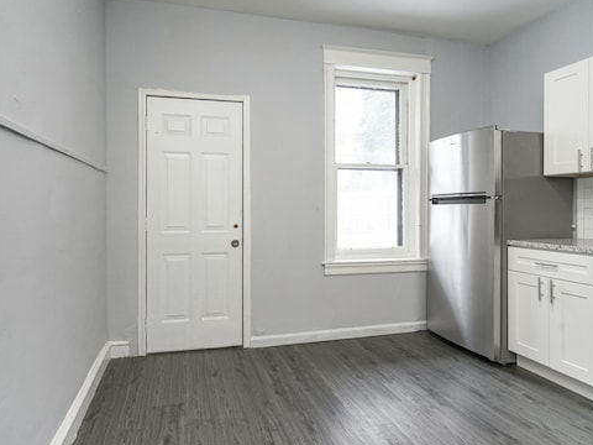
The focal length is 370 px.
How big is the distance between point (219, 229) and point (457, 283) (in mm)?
2115

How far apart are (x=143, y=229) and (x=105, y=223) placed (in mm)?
295

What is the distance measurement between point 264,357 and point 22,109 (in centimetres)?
242

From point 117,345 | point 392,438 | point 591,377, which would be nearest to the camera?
point 392,438

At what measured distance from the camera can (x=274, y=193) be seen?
10.7ft

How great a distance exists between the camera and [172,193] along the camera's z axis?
118 inches

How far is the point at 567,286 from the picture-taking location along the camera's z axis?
8.41ft

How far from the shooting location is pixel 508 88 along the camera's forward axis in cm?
371

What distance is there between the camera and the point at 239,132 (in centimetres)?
313

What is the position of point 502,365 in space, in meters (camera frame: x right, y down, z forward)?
(1.57, 1.09, 2.98)

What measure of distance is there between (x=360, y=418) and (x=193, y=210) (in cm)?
196

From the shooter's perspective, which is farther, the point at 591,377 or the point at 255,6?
the point at 255,6

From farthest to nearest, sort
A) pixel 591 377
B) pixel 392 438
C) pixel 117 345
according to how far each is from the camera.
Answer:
pixel 117 345
pixel 591 377
pixel 392 438

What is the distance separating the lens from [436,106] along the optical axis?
12.3 ft

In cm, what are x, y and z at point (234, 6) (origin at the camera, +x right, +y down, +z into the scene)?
(-53, -183, 299)

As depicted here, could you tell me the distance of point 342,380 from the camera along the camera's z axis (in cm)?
267

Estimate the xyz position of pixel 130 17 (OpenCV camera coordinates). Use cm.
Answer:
(-136, -167, 283)

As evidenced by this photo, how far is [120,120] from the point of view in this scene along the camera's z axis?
2855 mm

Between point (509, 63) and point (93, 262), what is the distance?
4133mm

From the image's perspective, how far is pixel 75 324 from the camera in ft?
6.59

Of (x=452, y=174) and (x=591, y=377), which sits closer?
(x=591, y=377)

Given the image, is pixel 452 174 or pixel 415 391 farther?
pixel 452 174

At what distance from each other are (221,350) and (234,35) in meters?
2.72
